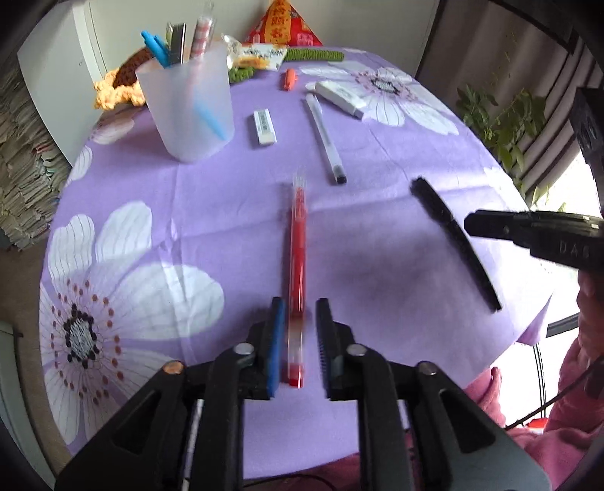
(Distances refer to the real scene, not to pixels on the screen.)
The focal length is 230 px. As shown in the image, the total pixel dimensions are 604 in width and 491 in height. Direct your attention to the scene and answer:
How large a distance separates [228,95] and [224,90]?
0.042 feet

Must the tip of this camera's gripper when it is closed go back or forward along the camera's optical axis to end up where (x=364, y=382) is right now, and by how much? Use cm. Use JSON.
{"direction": "back", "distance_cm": 7.1}

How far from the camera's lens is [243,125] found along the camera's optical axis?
0.21 meters

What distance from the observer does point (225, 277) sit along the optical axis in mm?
140

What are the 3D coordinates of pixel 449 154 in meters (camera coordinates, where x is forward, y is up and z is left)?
(0.220, 0.109, -0.174)

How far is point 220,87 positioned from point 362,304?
19.4 cm

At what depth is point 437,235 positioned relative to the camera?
167mm

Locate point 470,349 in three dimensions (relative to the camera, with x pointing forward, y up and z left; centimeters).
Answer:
(12.6, -7.7, -12.5)

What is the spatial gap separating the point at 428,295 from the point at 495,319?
7.8 cm

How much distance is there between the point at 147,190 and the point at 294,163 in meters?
0.13

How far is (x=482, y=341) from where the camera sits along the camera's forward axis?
0.13m

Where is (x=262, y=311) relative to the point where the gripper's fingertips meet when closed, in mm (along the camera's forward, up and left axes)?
(2, -4, 24)

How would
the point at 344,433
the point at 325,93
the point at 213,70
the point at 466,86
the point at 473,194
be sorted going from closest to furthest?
the point at 344,433, the point at 213,70, the point at 473,194, the point at 325,93, the point at 466,86

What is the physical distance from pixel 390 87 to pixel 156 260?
39.1cm

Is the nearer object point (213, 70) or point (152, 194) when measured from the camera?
point (213, 70)

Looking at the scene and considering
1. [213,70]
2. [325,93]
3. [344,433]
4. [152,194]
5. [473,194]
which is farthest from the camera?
[325,93]

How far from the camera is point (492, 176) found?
215 mm

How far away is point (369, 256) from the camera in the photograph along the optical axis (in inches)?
6.05

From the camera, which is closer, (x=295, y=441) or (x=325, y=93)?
(x=295, y=441)

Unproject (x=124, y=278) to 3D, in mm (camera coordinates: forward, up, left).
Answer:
(131, -23, 130)

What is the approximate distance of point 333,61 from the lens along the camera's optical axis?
0.32m

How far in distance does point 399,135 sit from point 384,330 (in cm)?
20.9

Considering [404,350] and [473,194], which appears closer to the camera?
[404,350]

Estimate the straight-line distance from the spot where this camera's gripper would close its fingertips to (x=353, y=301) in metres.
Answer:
0.03

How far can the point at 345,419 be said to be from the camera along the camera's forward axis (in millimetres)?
107

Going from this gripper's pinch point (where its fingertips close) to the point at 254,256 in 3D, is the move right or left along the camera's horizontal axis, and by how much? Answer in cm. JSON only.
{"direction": "left", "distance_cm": 3.1}

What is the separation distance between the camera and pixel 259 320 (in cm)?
13.0
